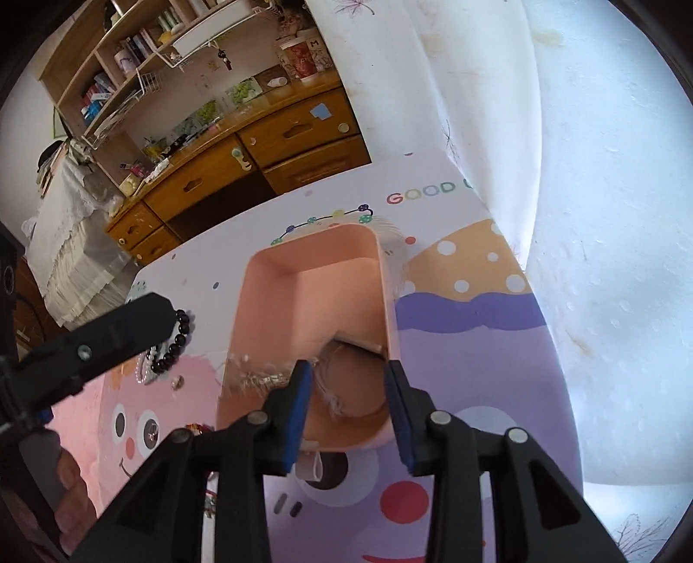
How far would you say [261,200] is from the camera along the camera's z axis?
85.3 cm

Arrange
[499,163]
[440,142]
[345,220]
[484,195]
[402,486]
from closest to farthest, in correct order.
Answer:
[402,486], [499,163], [484,195], [345,220], [440,142]

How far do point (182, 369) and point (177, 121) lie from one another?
1363mm

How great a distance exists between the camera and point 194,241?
41.6 centimetres

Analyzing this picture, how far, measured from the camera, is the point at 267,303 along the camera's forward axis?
0.249 m

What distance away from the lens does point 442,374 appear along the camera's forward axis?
0.177 metres

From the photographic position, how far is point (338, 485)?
0.517 feet

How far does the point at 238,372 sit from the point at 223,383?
0.71 inches

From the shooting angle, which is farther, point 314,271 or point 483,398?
point 314,271

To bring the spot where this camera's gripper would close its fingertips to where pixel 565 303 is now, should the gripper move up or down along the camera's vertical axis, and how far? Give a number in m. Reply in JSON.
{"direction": "up", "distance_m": 0.033}

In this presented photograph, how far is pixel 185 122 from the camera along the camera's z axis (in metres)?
0.936

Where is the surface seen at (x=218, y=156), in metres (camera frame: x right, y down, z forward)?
(-0.403, -0.444, 0.673)

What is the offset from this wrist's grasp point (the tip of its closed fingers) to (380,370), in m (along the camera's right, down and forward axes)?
(0.023, 0.017, 0.059)

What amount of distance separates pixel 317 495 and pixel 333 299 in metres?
0.169

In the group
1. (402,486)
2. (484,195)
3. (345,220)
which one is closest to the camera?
(402,486)

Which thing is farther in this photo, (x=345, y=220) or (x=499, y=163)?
(x=345, y=220)

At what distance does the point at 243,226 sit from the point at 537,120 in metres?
0.394

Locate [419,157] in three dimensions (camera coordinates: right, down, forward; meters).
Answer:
(0.099, -0.194, 0.321)

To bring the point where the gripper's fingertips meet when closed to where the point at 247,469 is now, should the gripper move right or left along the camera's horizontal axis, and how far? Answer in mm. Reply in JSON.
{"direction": "left", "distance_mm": 27}

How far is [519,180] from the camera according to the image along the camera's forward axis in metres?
0.192

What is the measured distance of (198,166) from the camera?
68.7 cm

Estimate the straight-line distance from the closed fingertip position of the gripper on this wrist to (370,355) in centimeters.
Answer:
6.7

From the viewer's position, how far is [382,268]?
0.184m

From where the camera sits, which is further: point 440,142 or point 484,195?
point 440,142

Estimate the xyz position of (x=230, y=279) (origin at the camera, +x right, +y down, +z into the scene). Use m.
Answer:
(-0.150, -0.023, 0.316)

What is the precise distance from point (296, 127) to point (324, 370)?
0.709 metres

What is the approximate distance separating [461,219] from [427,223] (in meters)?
0.036
